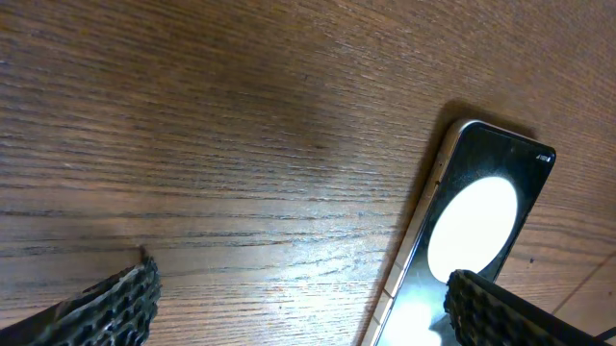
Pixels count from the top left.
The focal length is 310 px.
To point right at the phone, I need to shift 3in to the right and 1in up.
Projected onto the approach axis, the distance from the fingertips to the phone comes to 2in.
